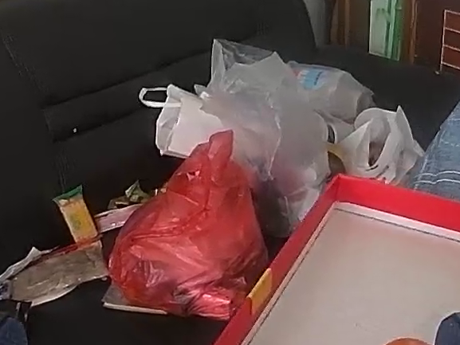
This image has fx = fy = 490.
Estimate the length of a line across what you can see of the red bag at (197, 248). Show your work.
Actual size ≈ 23.1 cm
Opposite edges: (144, 306), (250, 191)
Size in pixels = √((250 - 144)² + (306 - 191)²) = 156 px
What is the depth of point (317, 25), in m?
1.76
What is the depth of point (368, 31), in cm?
162.0
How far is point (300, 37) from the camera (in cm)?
136.5
